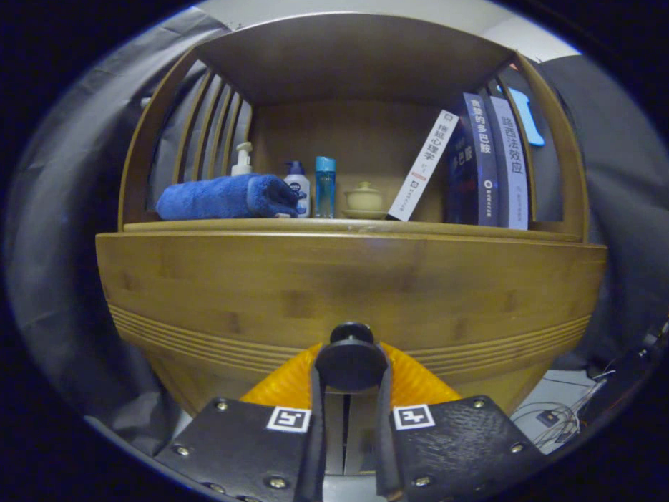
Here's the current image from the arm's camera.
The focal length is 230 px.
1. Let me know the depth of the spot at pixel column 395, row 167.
49.3 cm
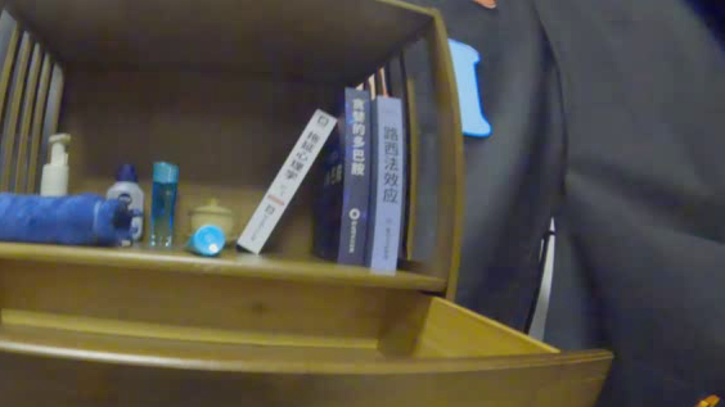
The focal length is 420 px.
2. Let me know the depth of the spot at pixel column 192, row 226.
58.8 cm
